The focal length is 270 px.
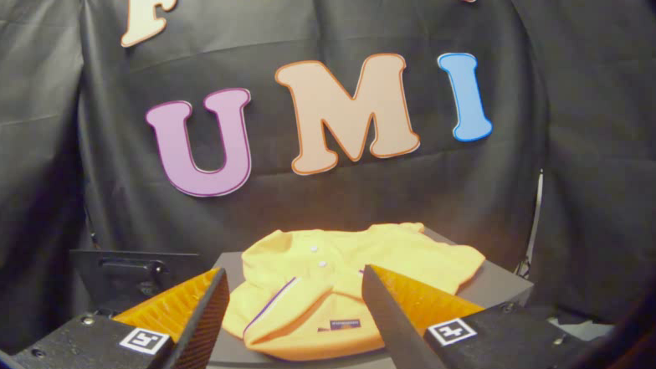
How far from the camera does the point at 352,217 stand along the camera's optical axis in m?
0.703

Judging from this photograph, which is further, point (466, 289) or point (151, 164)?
point (151, 164)

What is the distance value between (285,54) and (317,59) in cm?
8.1

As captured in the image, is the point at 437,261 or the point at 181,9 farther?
the point at 181,9

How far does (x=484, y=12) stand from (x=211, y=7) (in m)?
0.877

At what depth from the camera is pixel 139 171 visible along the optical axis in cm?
62.4

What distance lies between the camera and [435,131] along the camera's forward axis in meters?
0.678

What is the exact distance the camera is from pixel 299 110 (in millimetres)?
616

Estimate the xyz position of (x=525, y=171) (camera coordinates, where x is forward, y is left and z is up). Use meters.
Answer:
(0.738, -0.657, 0.029)

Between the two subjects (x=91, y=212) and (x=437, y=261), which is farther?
(x=91, y=212)

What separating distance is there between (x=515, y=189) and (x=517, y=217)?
12.1 cm

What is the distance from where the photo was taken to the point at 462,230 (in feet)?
2.446

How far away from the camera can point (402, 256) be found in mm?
284

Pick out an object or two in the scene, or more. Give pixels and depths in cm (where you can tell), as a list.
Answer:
- yellow shirt [324, 265]
- small label [337, 325]: 19.0 cm
- square black-and-white marker [144, 340]

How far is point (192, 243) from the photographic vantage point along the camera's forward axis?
677mm

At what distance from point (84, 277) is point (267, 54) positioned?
0.782 metres

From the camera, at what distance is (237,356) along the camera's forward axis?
0.615ft

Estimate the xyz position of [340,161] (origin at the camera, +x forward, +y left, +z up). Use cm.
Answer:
(66.3, -3.2, 6.4)
